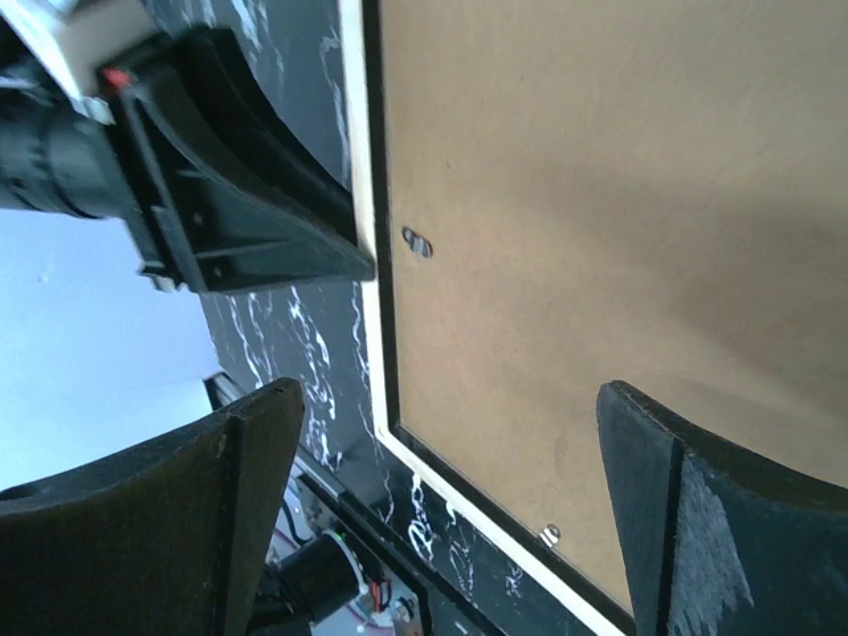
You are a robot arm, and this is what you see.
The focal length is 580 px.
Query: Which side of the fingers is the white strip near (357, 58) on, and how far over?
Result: Left 3.9 centimetres.
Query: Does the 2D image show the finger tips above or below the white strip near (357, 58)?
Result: Below.
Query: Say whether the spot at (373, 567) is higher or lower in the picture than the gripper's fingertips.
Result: Lower.
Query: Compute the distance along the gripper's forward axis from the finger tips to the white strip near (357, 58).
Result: 15.3 centimetres.
